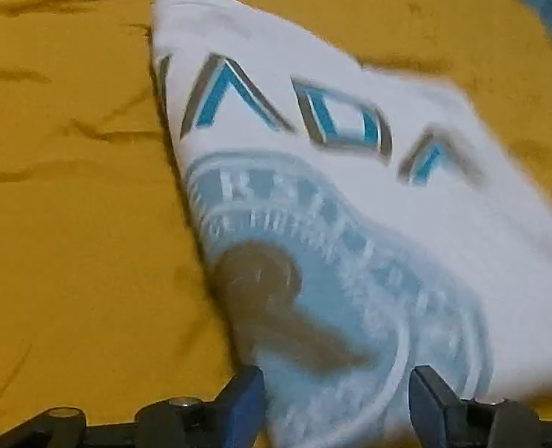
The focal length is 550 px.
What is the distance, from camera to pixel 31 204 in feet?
0.777

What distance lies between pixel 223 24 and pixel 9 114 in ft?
0.558

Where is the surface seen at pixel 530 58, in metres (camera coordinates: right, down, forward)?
(0.361, -0.246, 0.717)

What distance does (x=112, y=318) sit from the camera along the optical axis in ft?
0.691

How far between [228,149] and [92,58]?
13.7 cm

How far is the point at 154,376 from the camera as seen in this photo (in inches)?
7.82

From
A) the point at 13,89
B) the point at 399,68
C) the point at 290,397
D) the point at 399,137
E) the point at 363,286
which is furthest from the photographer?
the point at 399,68

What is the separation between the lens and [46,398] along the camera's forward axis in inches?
6.86

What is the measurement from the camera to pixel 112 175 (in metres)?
0.273

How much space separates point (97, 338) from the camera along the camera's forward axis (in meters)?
0.201

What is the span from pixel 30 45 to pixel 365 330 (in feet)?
0.911

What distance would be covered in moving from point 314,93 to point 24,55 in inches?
7.68

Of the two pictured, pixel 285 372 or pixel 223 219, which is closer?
pixel 285 372

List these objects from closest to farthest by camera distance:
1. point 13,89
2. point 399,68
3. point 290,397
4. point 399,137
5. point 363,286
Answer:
point 290,397, point 363,286, point 13,89, point 399,137, point 399,68

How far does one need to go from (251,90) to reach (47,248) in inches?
6.25

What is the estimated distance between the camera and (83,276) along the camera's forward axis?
220mm

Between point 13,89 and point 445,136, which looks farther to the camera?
point 445,136

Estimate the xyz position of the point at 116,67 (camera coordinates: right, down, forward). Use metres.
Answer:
(-0.105, -0.101, 0.339)

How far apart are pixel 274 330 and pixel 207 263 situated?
54 mm

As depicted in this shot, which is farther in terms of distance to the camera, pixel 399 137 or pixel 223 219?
pixel 399 137

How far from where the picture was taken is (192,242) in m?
0.259

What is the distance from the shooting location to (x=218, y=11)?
38.6cm

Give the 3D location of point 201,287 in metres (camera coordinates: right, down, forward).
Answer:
(-0.033, 0.027, 0.240)
